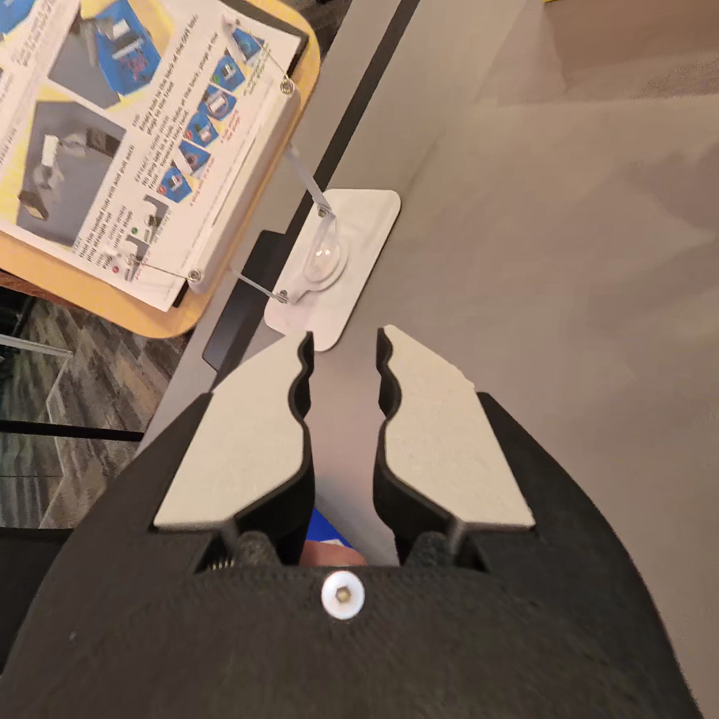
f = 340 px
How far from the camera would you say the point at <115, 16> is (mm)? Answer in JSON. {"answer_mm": 299}
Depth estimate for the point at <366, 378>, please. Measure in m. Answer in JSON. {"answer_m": 0.388}
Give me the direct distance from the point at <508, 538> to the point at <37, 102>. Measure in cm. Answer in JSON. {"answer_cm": 47.9}
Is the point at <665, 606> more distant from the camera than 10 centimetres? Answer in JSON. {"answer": true}
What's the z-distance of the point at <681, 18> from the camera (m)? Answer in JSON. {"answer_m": 0.300}
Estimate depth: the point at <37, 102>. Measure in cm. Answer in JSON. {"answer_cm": 29.8}
